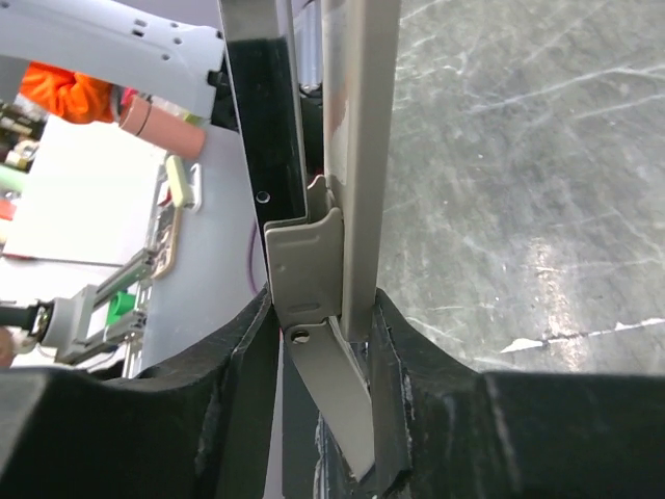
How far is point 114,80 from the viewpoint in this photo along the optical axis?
34.5cm

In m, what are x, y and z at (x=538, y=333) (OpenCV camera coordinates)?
(0.123, 0.053, 0.252)

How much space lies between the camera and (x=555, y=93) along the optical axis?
29.2 cm

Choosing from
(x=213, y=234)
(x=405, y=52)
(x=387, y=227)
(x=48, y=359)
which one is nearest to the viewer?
(x=387, y=227)

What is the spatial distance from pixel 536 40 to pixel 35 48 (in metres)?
0.395

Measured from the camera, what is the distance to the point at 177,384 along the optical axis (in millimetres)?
65

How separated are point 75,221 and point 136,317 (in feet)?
5.714

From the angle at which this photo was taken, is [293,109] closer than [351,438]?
Yes

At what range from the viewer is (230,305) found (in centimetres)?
52.3

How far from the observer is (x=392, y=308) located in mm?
121

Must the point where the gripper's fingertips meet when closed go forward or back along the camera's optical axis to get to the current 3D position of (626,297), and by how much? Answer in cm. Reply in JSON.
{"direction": "forward", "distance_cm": 7.6}

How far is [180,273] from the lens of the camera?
667mm

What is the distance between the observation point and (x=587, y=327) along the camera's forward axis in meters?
0.234

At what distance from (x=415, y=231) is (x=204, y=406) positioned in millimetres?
298

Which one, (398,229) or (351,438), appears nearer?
(351,438)

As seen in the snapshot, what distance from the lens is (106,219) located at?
7.104ft

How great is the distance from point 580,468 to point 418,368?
0.162ft

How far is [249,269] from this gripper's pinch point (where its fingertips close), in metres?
0.375

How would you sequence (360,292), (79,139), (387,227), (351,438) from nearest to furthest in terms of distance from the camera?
1. (360,292)
2. (351,438)
3. (387,227)
4. (79,139)

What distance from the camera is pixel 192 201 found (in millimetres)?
675

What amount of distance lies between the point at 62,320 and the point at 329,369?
93.7cm

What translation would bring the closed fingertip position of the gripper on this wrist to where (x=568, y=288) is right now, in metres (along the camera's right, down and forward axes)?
(0.145, 0.007, 0.098)

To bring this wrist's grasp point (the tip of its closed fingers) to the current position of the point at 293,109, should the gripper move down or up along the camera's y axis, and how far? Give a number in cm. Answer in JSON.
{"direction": "up", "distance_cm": 5.2}

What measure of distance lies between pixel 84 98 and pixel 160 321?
3.455 feet

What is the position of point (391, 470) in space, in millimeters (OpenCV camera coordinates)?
(10, 43, 78)

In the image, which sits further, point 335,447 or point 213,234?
point 213,234

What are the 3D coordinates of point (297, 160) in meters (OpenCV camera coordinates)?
(-0.011, -0.022, 0.106)
